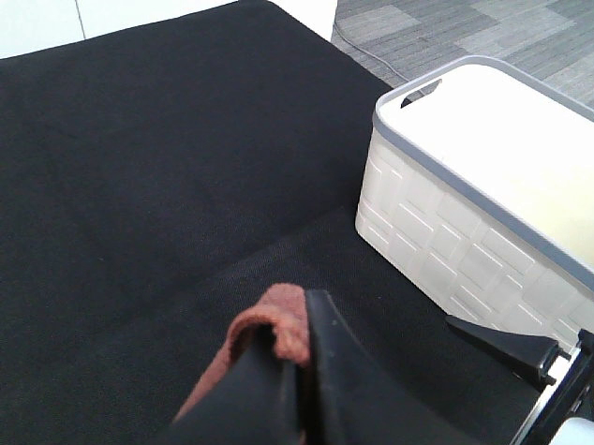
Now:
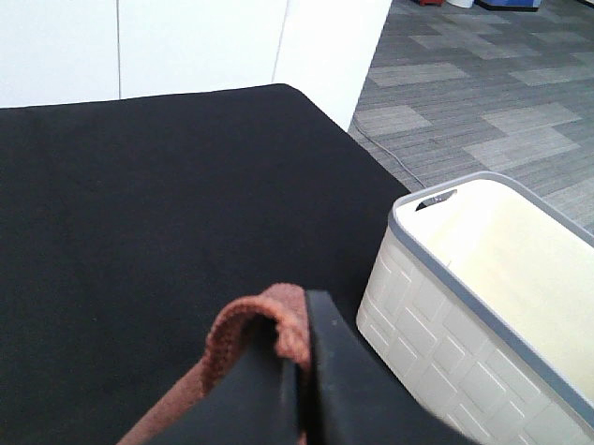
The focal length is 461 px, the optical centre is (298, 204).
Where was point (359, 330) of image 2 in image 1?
[359, 233]
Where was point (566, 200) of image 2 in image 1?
[564, 82]
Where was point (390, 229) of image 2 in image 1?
[375, 129]
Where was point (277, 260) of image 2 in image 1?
[271, 180]
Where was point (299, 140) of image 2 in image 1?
[278, 56]
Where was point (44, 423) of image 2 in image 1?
[71, 358]
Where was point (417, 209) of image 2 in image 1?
[402, 105]
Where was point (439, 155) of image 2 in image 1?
[431, 54]
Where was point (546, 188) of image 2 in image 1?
[543, 72]
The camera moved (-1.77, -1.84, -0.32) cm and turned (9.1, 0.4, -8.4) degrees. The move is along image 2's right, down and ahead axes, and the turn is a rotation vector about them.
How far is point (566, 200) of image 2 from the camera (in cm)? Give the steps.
In image 1: (564, 82)
Lens distortion: small
Corrected for the turn = (564, 82) rotated by (-9.1, -0.4, 8.4) degrees = (563, 196)
Disparity in y = 196 - 200 = -4 px, too small to triangulate
Depth ≈ 252.2 cm
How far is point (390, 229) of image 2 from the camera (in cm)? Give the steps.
In image 1: (375, 129)
Lens distortion: small
Corrected for the turn = (375, 129) rotated by (-9.1, -0.4, 8.4) degrees = (376, 214)
Disparity in y = 214 - 229 = -15 px
Pixels from centre = 214 - 204 = 10 px
Depth = (focal length * move down - pixels from centre * move ahead) / disparity = (461 * (-1.84) - 10 * (-0.32)) / (-15) = (-848.24 - (-3.2)) / (-15) = -845.04 / (-15) = 56.3 cm
